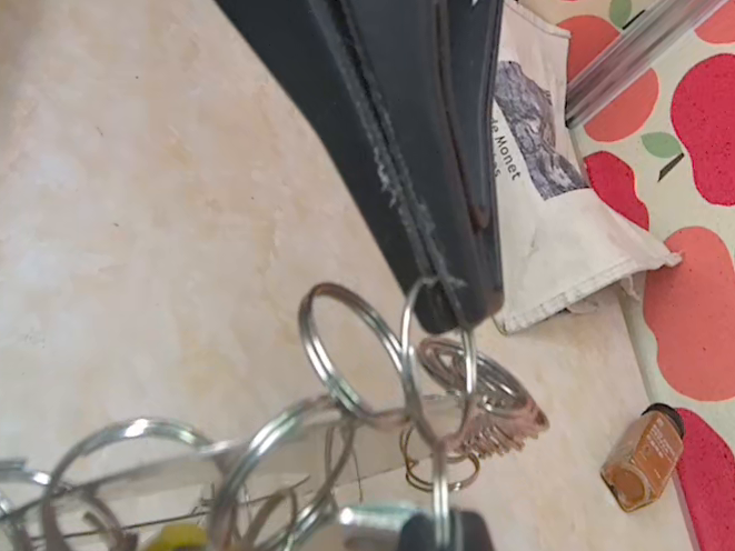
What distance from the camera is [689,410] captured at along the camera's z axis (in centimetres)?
82.2

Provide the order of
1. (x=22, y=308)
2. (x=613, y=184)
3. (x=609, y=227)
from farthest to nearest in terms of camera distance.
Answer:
(x=613, y=184) > (x=609, y=227) > (x=22, y=308)

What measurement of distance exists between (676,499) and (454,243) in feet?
2.471

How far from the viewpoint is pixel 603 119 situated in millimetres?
998

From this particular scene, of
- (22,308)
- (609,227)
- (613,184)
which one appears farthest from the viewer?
(613,184)

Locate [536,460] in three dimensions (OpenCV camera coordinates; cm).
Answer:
(15.3, 14.6, 68.4)

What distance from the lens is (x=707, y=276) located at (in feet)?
2.708

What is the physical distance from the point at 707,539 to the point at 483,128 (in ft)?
2.570

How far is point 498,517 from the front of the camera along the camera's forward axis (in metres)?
0.634

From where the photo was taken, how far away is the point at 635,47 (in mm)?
939

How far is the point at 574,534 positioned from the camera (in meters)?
0.671

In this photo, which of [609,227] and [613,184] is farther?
[613,184]

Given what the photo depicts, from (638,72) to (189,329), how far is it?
696mm

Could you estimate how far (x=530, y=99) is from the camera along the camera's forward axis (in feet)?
2.588

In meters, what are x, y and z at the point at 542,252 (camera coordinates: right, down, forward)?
(0.176, -0.025, 0.734)

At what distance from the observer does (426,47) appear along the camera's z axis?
0.100m

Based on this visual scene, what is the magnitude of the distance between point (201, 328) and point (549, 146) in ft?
1.345

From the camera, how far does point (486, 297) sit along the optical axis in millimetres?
115

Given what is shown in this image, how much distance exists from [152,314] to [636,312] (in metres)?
0.583

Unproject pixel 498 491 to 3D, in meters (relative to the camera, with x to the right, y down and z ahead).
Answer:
(0.112, 0.159, 0.645)

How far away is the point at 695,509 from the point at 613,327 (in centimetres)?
18.7
